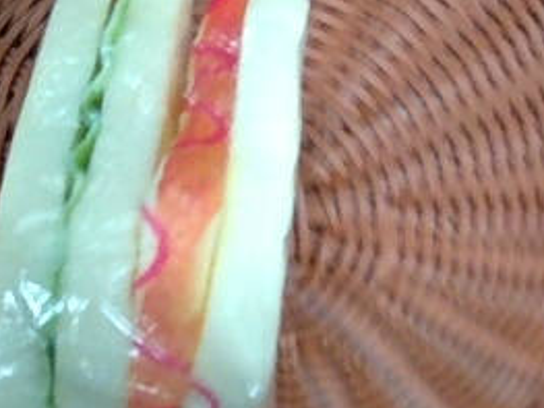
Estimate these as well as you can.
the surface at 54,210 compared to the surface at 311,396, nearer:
the surface at 54,210
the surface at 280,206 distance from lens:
5.3 in
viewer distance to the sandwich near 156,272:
5.1 in
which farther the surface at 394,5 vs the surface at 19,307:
the surface at 394,5
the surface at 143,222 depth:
5.2 in
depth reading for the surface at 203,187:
5.3 in
